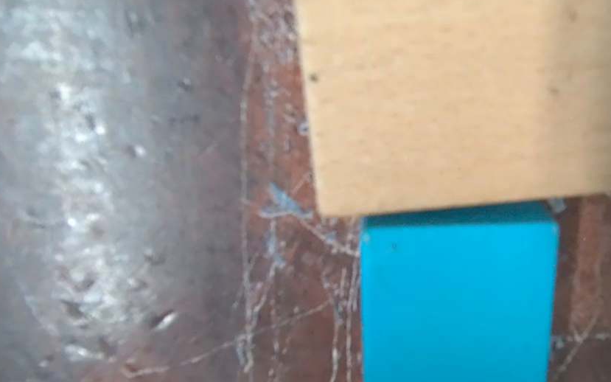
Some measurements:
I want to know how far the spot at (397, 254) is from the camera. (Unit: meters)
0.070 m

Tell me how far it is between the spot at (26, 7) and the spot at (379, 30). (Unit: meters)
0.050 m

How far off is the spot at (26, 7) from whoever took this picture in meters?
0.081 m

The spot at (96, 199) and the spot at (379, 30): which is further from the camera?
the spot at (96, 199)

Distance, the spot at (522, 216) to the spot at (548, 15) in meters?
0.027 m

